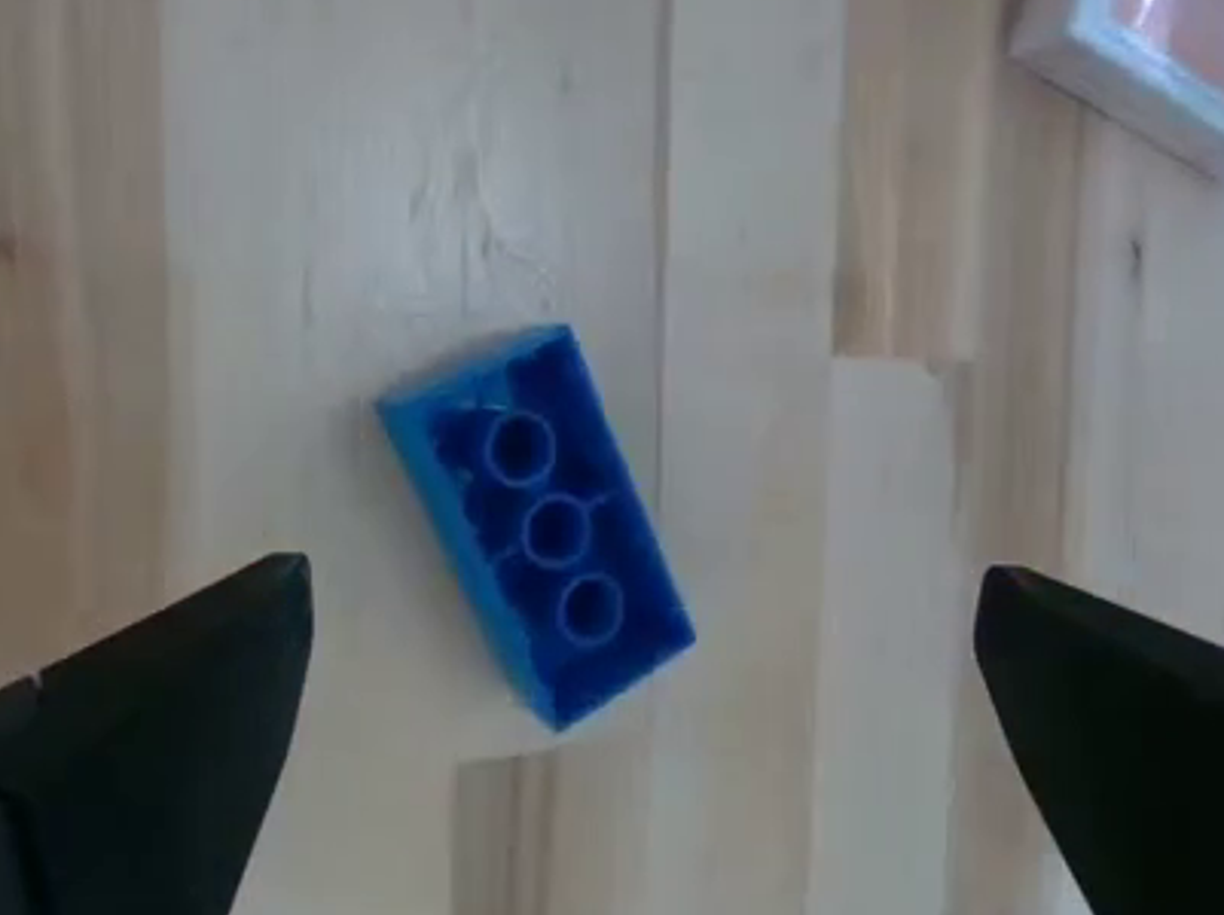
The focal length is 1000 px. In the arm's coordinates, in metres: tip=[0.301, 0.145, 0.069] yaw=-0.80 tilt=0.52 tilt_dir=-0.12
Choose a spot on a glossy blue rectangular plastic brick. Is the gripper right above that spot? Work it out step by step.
Glossy blue rectangular plastic brick: at (499, 428)
Where the gripper would land: (471, 529)
Gap right in the image: about 0.005 m
Gap up in the image: about 0.016 m
Image right, in the arm's axes = (cos(yaw), sin(yaw)) = (cos(-0.80), sin(-0.80)) = (0.697, -0.717)
Image up, in the arm's axes = (-sin(yaw), cos(yaw)) = (0.717, 0.697)
Move = gap right * image right + gap up * image up = 0.005 * (0.697, -0.717) + 0.016 * (0.717, 0.697) = (0.015, 0.008) m
Goal = tip + move = (0.301, 0.145) + (0.015, 0.008) = (0.316, 0.153) m
Distance to move = sqrt(0.015^2 + 0.008^2) = 0.017 m
Lined up (within 0.02 m)? 0.017 < 0.02, so yes
